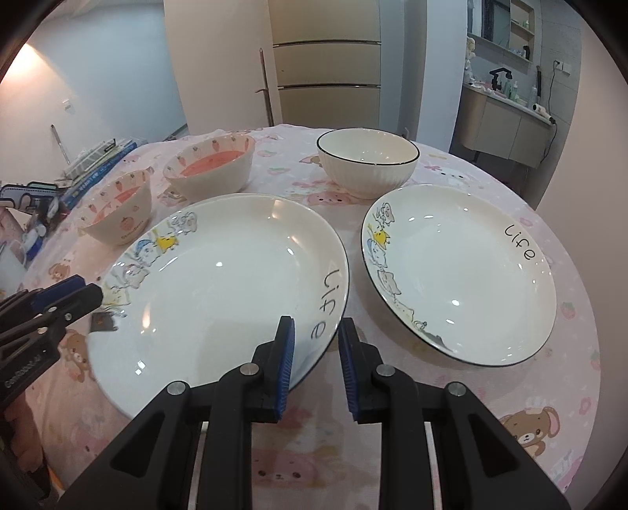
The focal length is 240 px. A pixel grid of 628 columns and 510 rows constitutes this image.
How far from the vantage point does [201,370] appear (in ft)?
0.47

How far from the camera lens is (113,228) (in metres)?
0.21

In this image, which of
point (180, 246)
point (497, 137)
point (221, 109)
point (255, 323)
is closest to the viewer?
point (255, 323)

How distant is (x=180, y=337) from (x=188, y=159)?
0.25 m

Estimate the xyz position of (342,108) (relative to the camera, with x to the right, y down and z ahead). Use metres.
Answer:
(0.155, -0.787, 1.053)

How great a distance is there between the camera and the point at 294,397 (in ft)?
0.46

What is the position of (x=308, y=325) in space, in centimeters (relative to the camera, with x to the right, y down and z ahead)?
(-0.2, 3.9, 14.6)

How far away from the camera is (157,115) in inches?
92.12

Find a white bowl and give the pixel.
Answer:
(367, 163)

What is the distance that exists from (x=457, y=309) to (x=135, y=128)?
3411 mm

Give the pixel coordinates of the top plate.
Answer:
(220, 290)

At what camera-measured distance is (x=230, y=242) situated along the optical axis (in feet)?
0.70

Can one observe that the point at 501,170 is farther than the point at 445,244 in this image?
Yes

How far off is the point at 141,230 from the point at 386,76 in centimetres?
175.7

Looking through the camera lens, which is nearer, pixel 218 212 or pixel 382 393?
pixel 382 393

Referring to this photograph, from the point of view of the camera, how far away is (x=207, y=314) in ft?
0.57

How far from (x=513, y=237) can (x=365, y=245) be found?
7.12 inches

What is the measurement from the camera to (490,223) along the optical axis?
0.708 feet

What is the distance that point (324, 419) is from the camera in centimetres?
12.9
